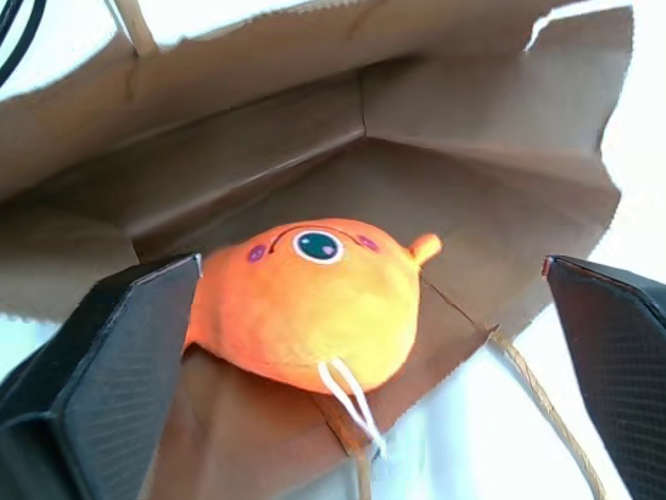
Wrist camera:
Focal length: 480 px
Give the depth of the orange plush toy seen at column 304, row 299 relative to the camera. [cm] about 15 centimeters
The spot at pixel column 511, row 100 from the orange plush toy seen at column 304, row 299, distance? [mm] about 120 millimeters
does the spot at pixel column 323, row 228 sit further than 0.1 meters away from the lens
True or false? true
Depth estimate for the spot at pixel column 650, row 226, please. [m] about 0.23 meters
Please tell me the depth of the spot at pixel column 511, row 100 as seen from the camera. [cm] about 19 centimeters
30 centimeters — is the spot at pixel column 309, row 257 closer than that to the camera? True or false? true
